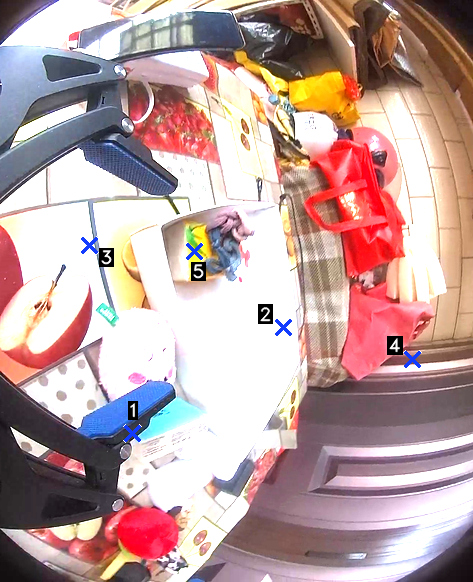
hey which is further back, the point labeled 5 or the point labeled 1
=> the point labeled 5
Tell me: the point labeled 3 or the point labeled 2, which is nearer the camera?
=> the point labeled 3
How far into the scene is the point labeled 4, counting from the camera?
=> ~656 millimeters
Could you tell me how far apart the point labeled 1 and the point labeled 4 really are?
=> ~984 millimeters
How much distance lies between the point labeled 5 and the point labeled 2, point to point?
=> ~272 millimeters
